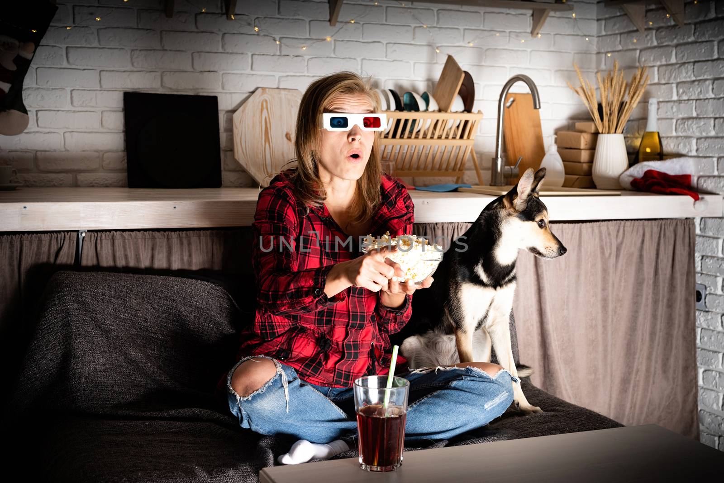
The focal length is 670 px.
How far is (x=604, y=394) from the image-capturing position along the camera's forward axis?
2604mm

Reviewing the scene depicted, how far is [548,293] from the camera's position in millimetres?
2469

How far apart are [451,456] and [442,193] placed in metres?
1.51

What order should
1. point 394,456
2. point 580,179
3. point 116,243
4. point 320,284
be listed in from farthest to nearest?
point 580,179 → point 116,243 → point 320,284 → point 394,456

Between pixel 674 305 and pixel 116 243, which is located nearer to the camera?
pixel 116 243

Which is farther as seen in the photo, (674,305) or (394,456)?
(674,305)

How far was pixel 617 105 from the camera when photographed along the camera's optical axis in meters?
2.78

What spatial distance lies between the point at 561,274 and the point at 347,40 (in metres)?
1.26

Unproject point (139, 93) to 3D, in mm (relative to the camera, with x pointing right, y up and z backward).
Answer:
(-829, 551, -2506)

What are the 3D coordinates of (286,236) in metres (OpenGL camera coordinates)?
(-0.18, 0.01, -1.64)

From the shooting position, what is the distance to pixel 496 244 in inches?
71.0

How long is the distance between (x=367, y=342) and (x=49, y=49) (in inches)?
64.4

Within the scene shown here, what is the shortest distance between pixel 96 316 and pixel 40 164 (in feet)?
3.03

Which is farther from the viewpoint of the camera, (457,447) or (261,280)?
(261,280)

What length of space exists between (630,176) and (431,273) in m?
1.61

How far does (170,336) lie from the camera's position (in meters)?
1.86

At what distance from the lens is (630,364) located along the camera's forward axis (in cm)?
262

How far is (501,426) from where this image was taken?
5.61 feet

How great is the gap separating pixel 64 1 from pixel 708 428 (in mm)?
2952

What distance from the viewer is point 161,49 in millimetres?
2539

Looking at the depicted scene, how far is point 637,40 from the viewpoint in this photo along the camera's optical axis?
2.87 metres

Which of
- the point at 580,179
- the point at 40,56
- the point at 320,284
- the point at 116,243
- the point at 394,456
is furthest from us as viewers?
the point at 580,179

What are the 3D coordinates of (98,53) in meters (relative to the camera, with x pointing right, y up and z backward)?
(-0.97, 0.69, -2.47)
